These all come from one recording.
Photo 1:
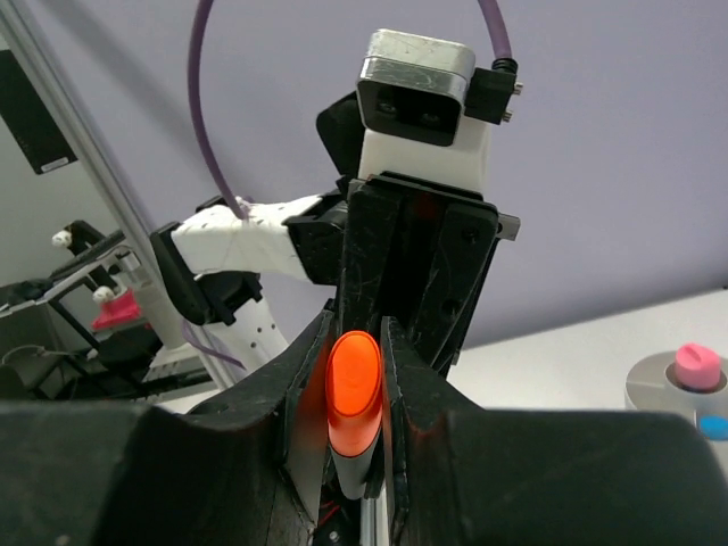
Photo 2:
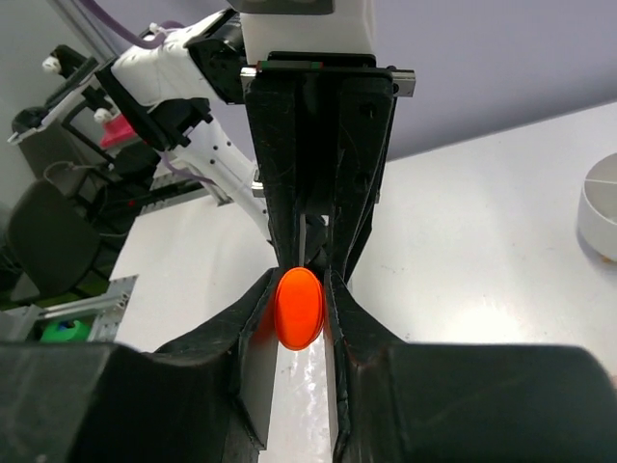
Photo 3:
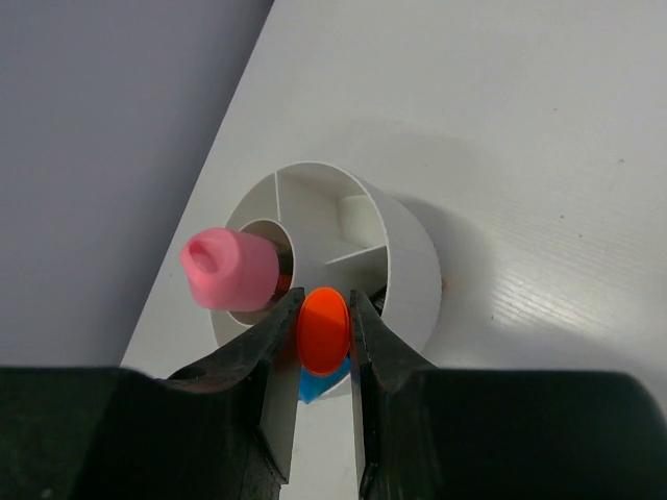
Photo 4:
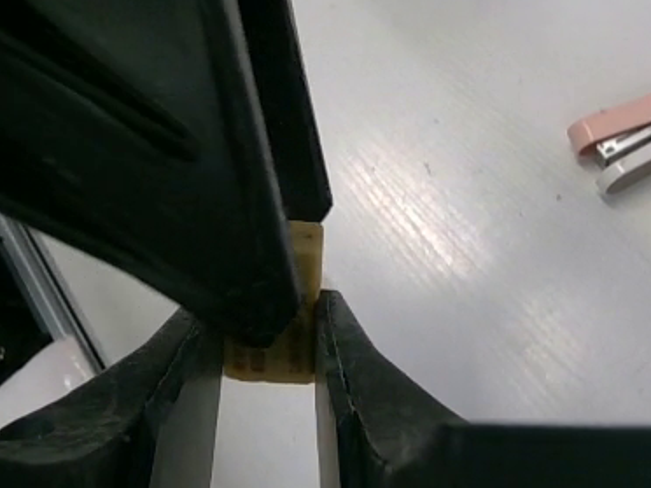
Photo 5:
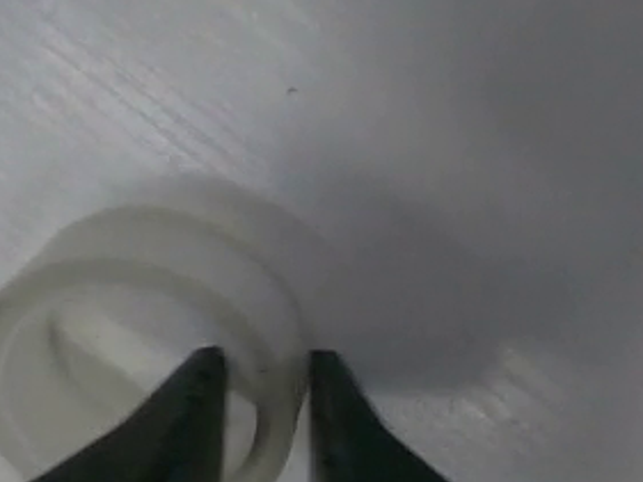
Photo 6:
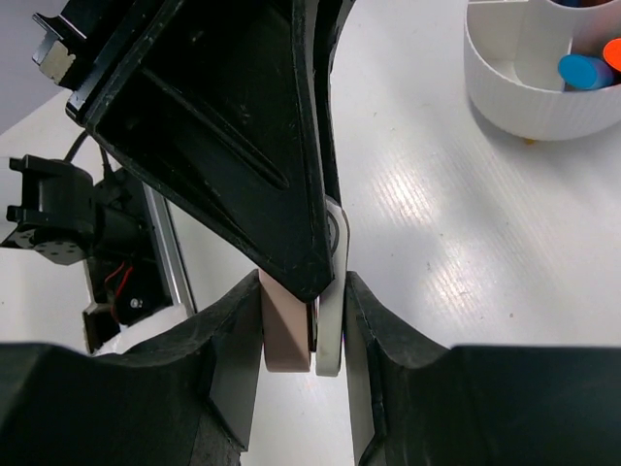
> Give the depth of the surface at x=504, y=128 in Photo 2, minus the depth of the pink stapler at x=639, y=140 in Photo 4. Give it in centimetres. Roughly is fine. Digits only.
42
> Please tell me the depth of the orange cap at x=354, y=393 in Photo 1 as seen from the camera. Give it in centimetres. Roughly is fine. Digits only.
11
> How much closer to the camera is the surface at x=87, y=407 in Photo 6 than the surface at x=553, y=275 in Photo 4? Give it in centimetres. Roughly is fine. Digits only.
34
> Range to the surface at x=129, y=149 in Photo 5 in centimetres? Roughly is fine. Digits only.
14
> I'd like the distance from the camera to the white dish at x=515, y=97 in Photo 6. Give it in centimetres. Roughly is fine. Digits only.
27
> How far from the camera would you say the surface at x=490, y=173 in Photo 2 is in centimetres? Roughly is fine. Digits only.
69
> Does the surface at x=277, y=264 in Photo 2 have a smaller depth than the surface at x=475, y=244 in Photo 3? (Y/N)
N
